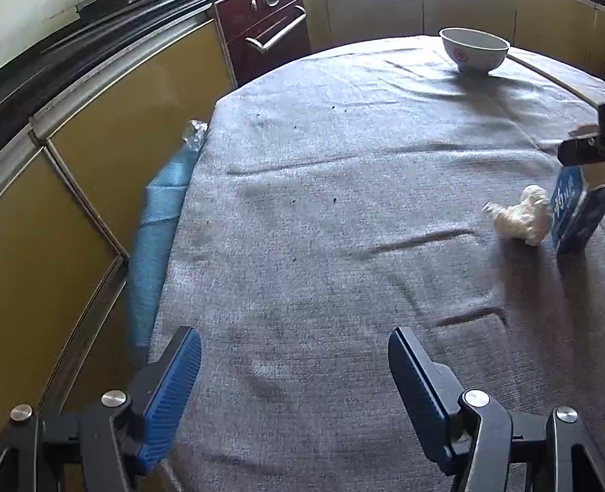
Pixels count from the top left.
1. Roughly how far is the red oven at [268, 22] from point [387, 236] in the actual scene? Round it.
It's about 28 inches.
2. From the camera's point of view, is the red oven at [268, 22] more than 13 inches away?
yes
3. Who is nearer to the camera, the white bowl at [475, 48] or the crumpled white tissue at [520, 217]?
Pretty sure it's the crumpled white tissue.
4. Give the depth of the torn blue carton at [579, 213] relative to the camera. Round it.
I'd estimate 7 inches.
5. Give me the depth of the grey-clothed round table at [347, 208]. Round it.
It's roughly 11 inches from the lens.
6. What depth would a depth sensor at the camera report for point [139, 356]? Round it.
8 inches, roughly.
